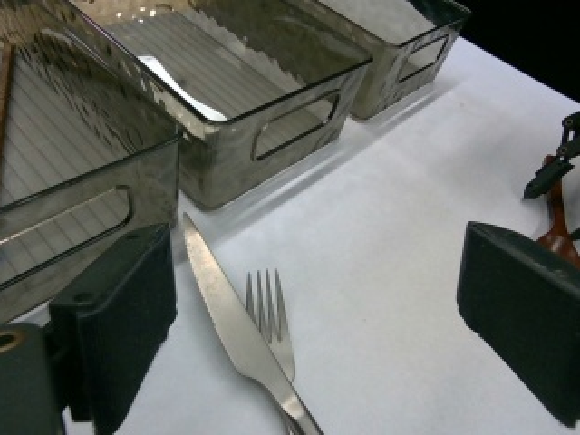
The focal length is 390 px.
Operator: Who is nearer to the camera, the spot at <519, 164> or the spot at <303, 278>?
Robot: spot at <303, 278>
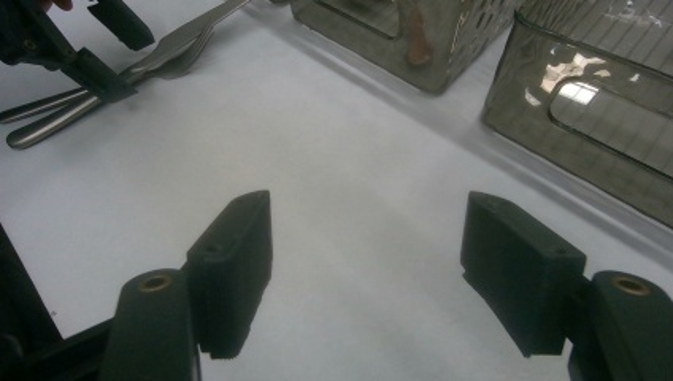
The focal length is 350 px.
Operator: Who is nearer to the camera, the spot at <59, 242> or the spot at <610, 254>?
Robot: spot at <610, 254>
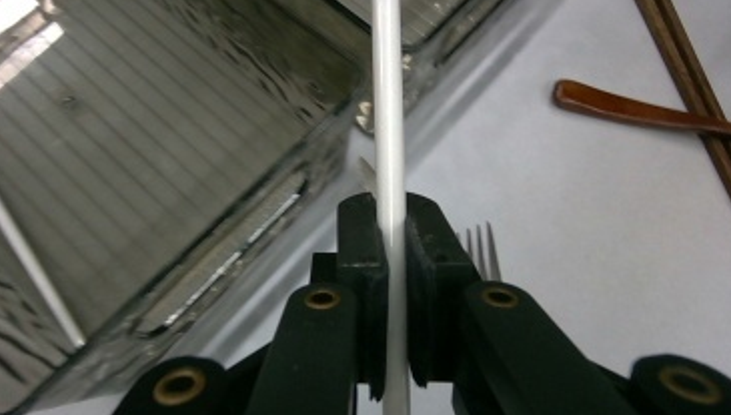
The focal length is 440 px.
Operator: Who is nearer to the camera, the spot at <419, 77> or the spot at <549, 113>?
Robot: spot at <419, 77>
